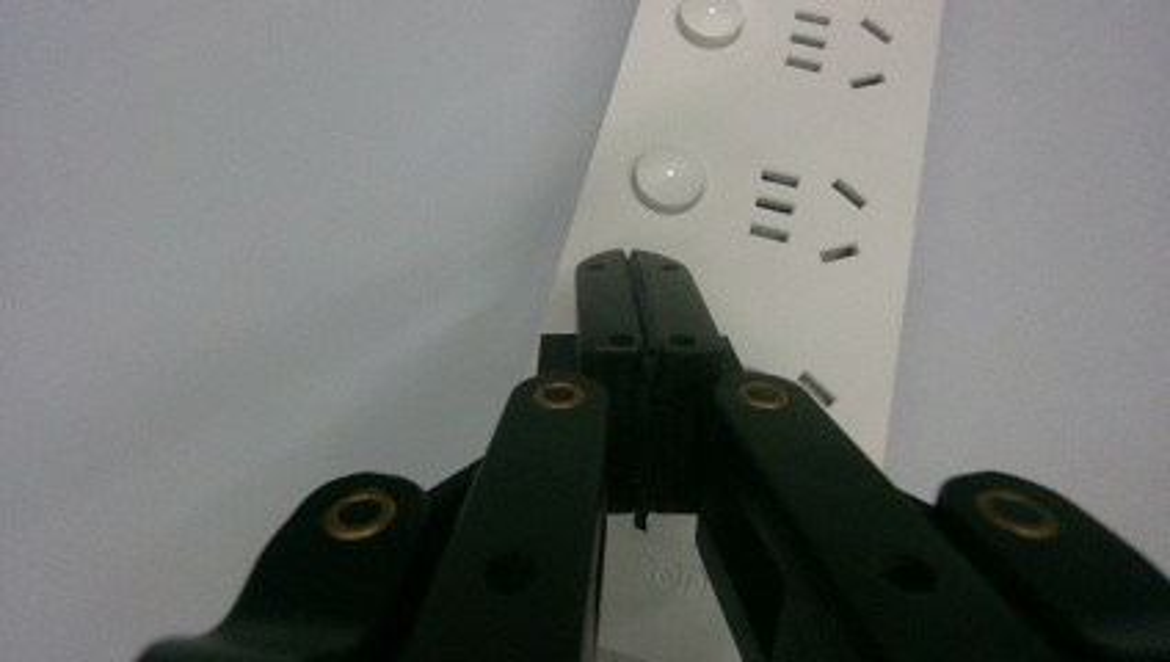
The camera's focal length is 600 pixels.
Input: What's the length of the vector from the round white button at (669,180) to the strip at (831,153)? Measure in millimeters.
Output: 36 millimeters
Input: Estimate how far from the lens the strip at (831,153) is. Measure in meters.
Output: 0.126 meters
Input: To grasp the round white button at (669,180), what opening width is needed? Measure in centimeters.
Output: 1.5 centimeters
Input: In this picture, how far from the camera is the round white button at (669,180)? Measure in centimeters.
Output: 12.0 centimeters
